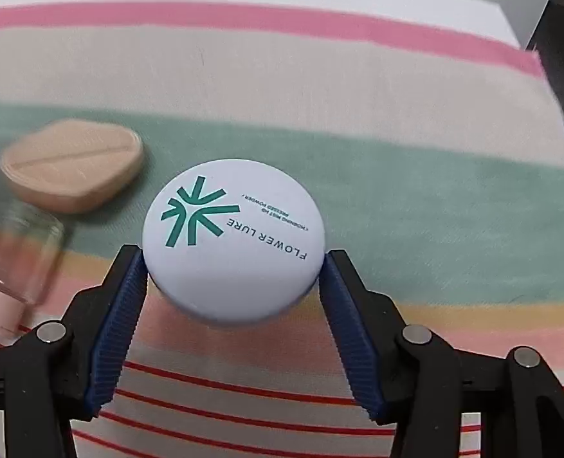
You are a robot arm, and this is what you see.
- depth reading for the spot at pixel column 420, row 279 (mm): 171
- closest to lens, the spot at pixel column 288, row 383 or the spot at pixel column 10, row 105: spot at pixel column 288, row 383
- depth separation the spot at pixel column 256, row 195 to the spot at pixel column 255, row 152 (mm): 77
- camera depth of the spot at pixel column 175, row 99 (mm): 208
